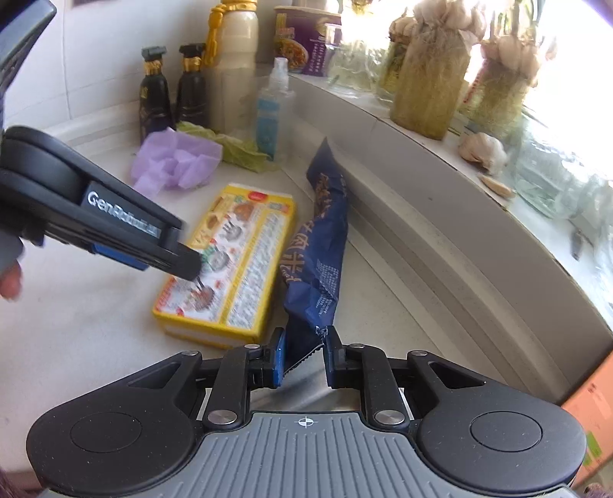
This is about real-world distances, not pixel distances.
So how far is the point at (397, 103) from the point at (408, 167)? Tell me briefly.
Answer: Estimated: 6.7cm.
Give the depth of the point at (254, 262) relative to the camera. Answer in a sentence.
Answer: I'd estimate 19.8cm.
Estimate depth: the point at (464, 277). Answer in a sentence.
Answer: It's 19.1cm away.
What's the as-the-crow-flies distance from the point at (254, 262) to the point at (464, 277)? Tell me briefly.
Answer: Estimated: 15.6cm.
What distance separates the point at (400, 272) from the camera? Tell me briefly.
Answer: 23.8cm.
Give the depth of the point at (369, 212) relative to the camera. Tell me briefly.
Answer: About 25.5cm.
